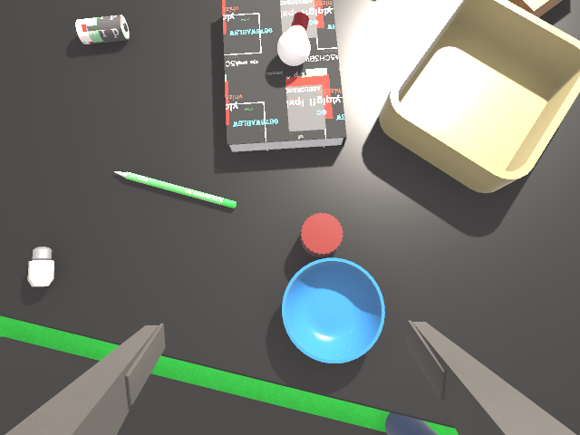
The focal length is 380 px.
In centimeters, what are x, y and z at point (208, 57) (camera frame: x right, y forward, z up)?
(-9.5, 44.5, 18.7)

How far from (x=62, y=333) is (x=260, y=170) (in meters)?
0.890

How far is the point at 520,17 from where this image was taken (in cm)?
40.0

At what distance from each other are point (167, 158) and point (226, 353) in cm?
21.8

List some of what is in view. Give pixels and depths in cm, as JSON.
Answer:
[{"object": "cap", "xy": [321, 235], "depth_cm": 37.0}, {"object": "bowl", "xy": [333, 310], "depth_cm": 38.2}, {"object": "bulb", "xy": [294, 42], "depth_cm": 38.1}, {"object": "tray", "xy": [484, 92], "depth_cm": 43.0}, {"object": "plug", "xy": [41, 267], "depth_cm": 37.6}, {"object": "book", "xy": [275, 87], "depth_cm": 40.8}]

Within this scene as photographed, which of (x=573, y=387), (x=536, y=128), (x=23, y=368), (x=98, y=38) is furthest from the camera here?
(x=23, y=368)

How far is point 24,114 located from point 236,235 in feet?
0.927

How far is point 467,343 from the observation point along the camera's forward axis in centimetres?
37.8

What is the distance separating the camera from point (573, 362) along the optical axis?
14.71 inches

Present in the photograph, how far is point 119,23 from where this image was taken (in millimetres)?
427

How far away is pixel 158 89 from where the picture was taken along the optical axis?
1.436ft

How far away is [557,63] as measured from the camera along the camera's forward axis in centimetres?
41.8

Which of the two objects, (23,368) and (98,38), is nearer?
(98,38)

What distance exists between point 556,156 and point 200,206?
0.392m

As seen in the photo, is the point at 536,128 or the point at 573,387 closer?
the point at 573,387

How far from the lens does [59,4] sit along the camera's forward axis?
1.515ft

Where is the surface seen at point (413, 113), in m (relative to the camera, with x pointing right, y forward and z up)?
(0.138, 0.426, 0.116)

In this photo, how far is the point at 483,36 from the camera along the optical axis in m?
0.445
